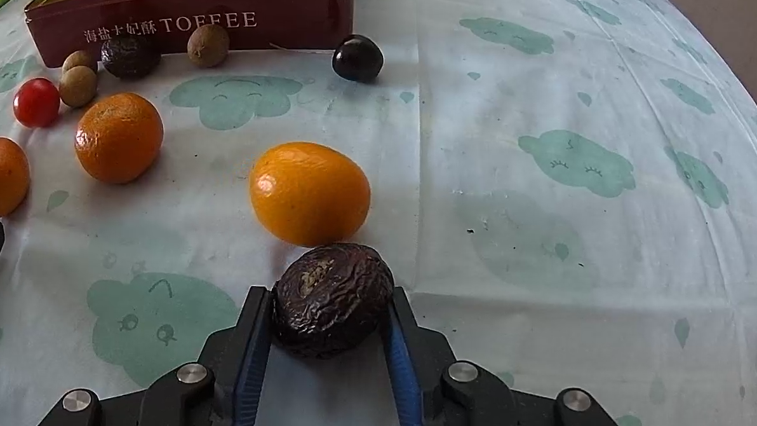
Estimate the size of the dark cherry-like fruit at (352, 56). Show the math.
Actual span ≈ 2.5 cm
Endpoints: (336, 48), (380, 70)
Span in pixels = √((380 − 336)² + (70 − 48)²) = 49 px
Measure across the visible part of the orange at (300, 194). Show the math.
Actual span ≈ 4.1 cm
Endpoints: (249, 194), (369, 194)
Span in pixels = 369 − 249 = 120 px
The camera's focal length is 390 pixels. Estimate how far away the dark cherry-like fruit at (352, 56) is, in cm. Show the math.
Depth = focal length × actual span / span in pixels = 390 × 2.5 / 49 = 19.9 cm
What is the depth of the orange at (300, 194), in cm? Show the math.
Depth = focal length × actual span / span in pixels = 390 × 4.1 / 120 = 13.3 cm
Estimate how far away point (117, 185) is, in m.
0.160
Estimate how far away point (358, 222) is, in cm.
13.2
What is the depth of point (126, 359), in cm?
11.5
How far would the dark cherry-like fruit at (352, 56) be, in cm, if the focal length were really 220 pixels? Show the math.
Depth = focal length × actual span / span in pixels = 220 × 2.5 / 49 = 11.2 cm
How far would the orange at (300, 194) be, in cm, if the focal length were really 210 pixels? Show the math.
Depth = focal length × actual span / span in pixels = 210 × 4.1 / 120 = 7.2 cm
